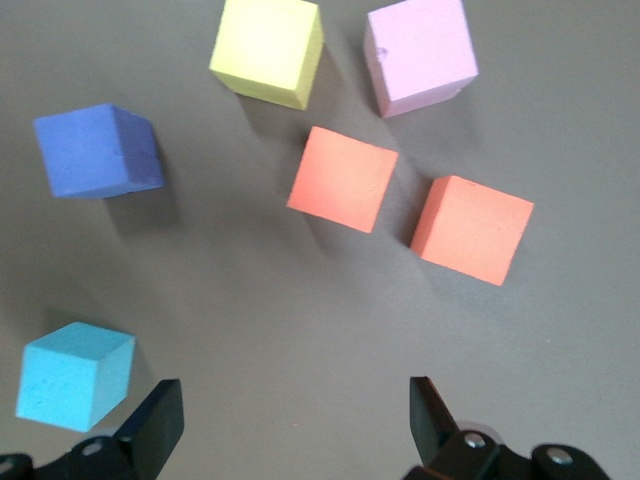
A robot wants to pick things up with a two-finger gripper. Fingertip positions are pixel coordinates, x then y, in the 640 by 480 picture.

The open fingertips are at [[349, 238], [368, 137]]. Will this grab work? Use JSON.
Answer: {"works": true}

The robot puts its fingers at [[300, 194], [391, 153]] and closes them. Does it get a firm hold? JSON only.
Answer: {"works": false, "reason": "finger_hits_object"}

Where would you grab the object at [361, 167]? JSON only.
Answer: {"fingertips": [[291, 165], [394, 199]]}

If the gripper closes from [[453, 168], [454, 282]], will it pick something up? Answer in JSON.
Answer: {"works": true}

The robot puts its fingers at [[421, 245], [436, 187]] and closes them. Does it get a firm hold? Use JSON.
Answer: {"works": false, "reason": "too_narrow"}

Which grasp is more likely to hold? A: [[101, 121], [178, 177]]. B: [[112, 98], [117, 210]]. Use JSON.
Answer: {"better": "B", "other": "finger_hits_object"}

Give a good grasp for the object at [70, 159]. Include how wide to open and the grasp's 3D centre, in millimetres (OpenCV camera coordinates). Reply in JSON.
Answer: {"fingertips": [[92, 104], [125, 205]], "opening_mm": 84, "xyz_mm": [-170, -69, 307]}

